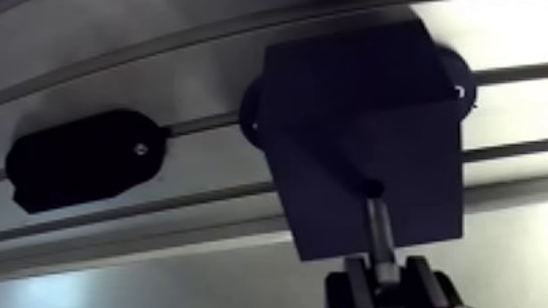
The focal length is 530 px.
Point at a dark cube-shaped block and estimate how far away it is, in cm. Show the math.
Position in the image: (361, 142)
Opposite edges: (264, 155), (459, 125)
Span in pixels = √((459 − 264)² + (155 − 125)²) = 197 px
Physical span ≈ 7.4 cm
Depth = focal length × physical span ÷ span in pixels = 530 × 7.4 ÷ 197 = 19.9 cm
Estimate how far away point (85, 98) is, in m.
0.257
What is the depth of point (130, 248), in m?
0.331
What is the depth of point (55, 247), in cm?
34.1
